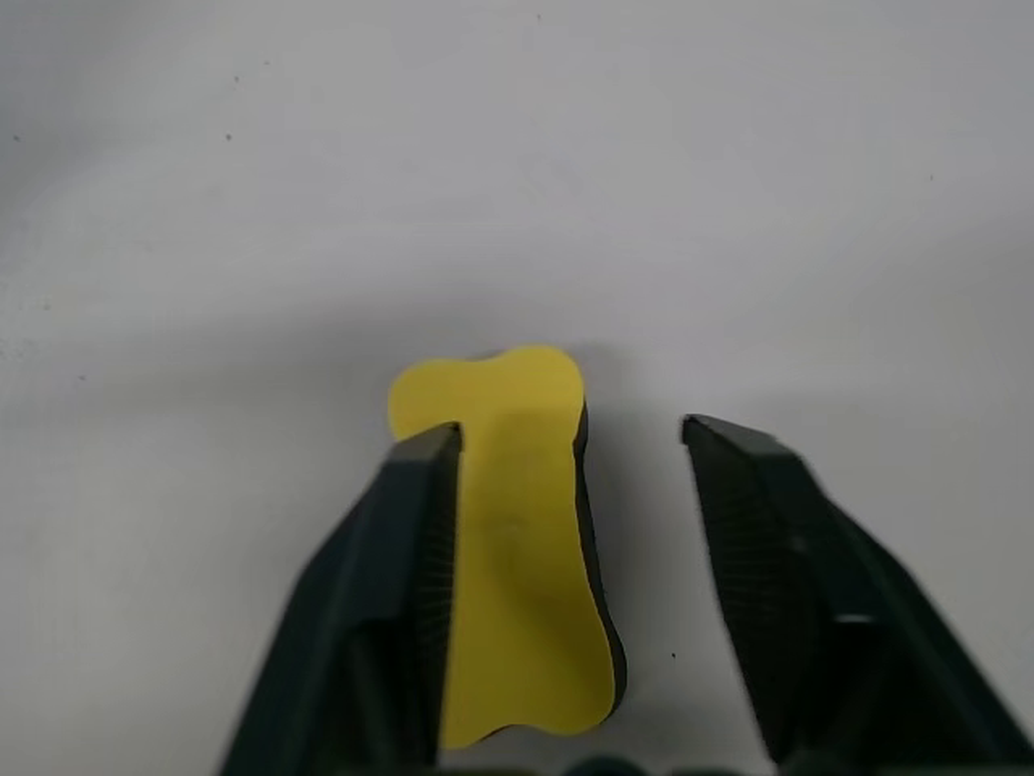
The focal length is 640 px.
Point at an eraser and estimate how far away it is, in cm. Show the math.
Location: (509, 550)
Opposite edges: (481, 359), (530, 726)
Apparent span = sqrt((530 - 481)^2 + (726 - 359)^2) = 370 px
Actual span: about 6.3 cm
Depth = focal length * actual span / apparent span = 640 * 6.3 / 370 = 10.9 cm
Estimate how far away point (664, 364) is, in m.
0.134
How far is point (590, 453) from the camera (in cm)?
12.9
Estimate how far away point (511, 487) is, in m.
0.112
